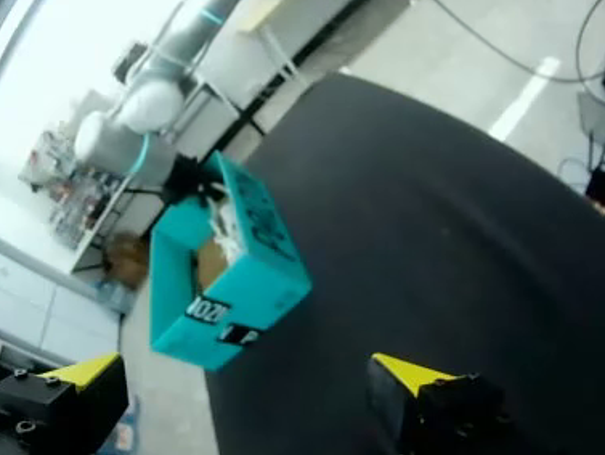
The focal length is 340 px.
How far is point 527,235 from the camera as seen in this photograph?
14.74 inches

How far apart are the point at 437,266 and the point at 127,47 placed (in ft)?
9.597

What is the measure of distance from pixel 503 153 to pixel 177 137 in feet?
10.324

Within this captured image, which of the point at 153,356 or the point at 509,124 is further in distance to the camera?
the point at 153,356

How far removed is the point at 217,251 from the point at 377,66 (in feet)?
6.533

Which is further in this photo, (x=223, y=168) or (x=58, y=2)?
(x=58, y=2)

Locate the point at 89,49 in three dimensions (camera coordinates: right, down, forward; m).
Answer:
(-1.819, -1.618, 2.260)

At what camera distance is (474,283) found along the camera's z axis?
399 millimetres

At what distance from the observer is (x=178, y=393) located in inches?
74.70

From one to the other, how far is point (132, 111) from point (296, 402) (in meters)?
0.564

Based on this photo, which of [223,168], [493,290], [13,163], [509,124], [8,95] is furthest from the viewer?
[13,163]

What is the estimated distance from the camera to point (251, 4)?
2.521 meters

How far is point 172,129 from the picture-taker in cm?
302.8

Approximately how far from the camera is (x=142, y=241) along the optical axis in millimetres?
3420

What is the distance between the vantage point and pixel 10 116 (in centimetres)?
225.4

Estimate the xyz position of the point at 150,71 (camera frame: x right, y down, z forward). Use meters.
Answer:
(-0.271, -0.291, 0.532)

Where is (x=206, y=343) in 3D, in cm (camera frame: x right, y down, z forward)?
(-17.2, 21.3, 57.9)

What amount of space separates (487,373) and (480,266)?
0.458ft

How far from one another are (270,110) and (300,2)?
112.9 centimetres

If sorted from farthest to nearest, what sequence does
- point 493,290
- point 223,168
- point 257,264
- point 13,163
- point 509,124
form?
point 13,163, point 509,124, point 223,168, point 257,264, point 493,290

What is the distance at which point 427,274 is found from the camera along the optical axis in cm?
45.5

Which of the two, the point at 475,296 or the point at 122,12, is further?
the point at 122,12

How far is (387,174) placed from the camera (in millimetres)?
602
